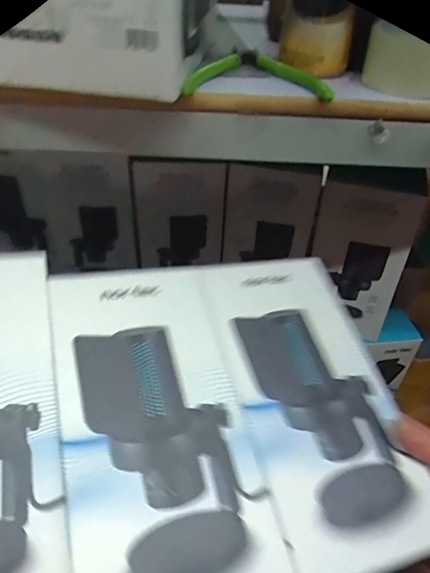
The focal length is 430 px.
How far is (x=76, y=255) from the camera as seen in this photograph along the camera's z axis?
0.630 metres

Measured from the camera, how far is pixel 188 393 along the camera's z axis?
287 mm

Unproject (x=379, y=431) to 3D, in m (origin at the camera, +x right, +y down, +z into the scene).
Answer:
(0.115, 0.102, 0.304)

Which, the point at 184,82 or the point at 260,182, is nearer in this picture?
the point at 184,82

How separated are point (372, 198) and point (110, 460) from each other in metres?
0.394

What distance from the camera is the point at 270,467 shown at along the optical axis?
0.881 ft

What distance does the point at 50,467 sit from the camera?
24.8cm

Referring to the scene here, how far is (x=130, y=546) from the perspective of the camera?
22.6cm

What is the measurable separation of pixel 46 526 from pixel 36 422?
5.7 centimetres

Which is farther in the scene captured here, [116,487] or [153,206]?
[153,206]

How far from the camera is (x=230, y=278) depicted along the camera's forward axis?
1.181ft

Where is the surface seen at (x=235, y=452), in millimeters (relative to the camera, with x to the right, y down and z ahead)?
(13, 104, 270)

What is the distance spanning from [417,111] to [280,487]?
33.1cm

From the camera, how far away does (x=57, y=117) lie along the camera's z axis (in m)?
0.387

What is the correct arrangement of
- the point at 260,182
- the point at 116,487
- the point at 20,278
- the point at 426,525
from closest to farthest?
the point at 116,487 → the point at 426,525 → the point at 20,278 → the point at 260,182

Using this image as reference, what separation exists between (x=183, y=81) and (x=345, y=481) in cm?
31.3

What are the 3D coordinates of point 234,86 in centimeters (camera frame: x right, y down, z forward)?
(1.8, -18.7, 40.3)

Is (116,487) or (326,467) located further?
(326,467)

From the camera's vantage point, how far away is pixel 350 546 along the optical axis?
252mm

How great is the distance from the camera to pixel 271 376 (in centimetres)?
30.7

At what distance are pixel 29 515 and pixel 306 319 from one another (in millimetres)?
230

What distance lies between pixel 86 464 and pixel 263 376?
12.9 centimetres

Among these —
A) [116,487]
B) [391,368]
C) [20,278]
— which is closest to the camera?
[116,487]
